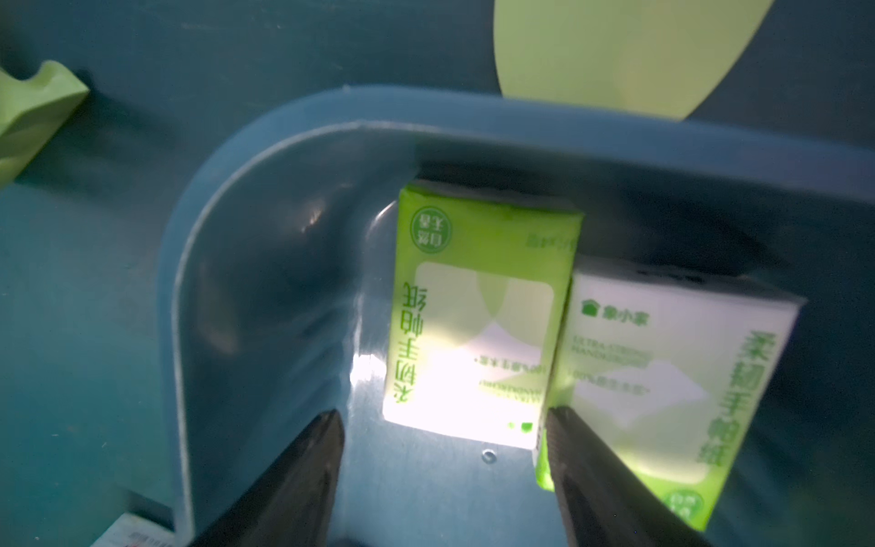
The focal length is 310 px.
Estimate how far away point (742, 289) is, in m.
0.083
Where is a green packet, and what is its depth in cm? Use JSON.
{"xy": [484, 255], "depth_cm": 8.4}
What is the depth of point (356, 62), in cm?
10.7
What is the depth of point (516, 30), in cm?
9.4
